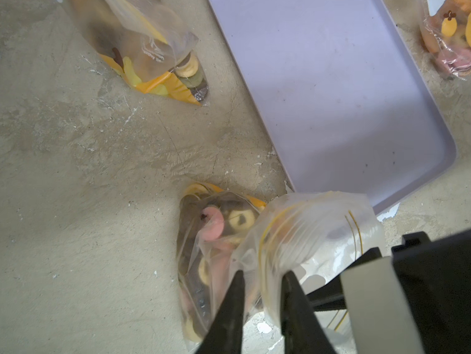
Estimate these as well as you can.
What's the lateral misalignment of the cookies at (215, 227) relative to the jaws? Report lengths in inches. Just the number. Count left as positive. 1.9
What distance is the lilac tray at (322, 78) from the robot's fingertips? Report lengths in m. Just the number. 0.286
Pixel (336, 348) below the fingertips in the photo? yes
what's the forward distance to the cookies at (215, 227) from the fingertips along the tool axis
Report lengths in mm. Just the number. 96
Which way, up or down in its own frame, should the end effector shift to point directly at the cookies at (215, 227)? down
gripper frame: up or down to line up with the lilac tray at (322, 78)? up
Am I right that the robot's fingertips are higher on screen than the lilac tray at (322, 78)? no
